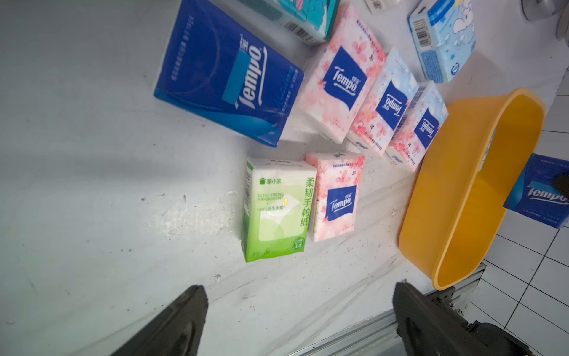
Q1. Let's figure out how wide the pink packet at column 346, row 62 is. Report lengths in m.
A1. 0.050

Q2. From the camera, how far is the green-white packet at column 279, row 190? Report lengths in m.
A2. 0.144

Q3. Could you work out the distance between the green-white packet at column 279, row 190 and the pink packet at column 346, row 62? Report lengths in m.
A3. 0.095

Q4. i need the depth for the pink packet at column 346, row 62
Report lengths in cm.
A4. 13.6

